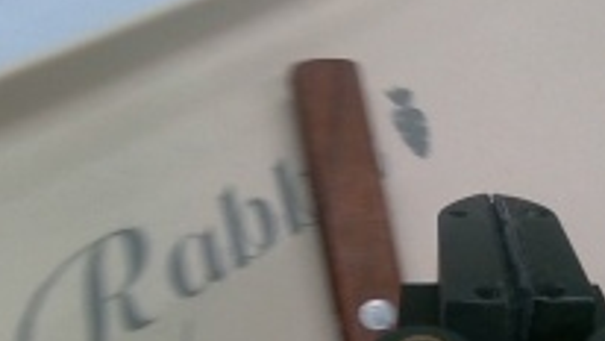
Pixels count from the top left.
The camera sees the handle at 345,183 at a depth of 0.14 meters.
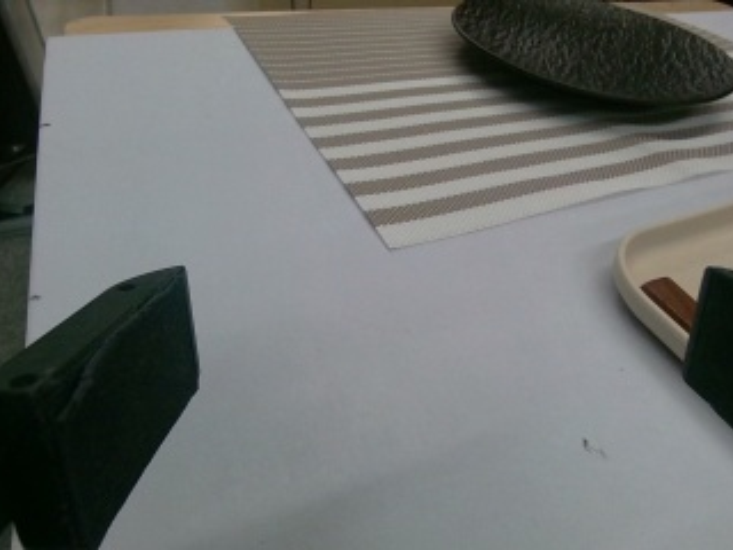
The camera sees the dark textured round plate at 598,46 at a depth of 0.38 meters.
